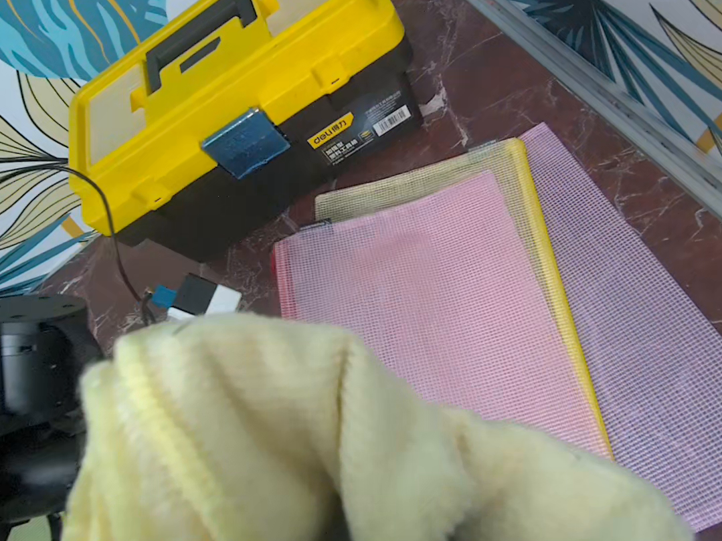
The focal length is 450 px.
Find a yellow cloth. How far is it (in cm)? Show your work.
Pixel: (251, 416)
Opposite edges: (75, 484), (647, 484)
Apparent span = 647 - 75 = 572 px
Physical span: about 11.5 cm
Depth = focal length * physical span / apparent span = 450 * 11.5 / 572 = 9.0 cm
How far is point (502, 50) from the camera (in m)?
0.537
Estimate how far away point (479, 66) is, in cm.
54.2
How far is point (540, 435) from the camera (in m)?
0.096
